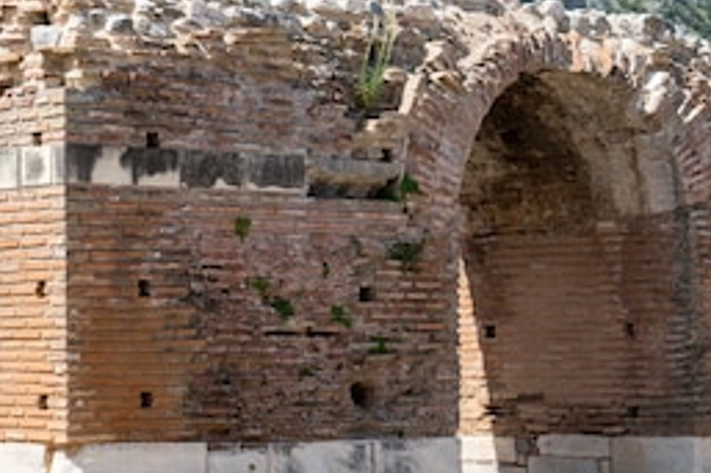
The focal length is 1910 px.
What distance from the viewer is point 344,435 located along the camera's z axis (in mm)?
14043

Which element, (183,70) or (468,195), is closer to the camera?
(183,70)

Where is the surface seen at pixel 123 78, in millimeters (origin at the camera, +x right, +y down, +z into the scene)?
(-1599, -1085, 13092)

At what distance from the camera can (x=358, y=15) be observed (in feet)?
48.6

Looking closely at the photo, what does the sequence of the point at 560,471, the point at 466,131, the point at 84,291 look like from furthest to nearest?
the point at 560,471, the point at 466,131, the point at 84,291

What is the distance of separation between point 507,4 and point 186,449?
222 inches

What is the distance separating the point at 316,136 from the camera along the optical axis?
14168mm

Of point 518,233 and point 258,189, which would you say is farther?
point 518,233

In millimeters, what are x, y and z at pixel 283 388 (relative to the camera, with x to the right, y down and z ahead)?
(-520, 1100, 13757)

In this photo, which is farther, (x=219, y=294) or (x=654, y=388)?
(x=654, y=388)

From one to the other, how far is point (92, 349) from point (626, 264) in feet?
20.7

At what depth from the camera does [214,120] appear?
1357 centimetres

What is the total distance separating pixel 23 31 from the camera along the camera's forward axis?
43.5 feet

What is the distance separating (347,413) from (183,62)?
2863 mm

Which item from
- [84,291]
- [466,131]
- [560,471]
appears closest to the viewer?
[84,291]

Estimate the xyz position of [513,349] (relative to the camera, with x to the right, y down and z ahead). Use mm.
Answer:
(1525, 1098, 18459)

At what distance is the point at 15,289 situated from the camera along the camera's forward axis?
13183mm

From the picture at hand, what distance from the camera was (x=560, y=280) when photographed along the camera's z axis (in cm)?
1808

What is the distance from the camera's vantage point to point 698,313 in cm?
1712

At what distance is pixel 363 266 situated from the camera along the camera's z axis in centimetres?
1431

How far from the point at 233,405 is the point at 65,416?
1.31 metres

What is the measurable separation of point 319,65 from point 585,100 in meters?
3.70

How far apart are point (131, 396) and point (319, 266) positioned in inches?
73.0
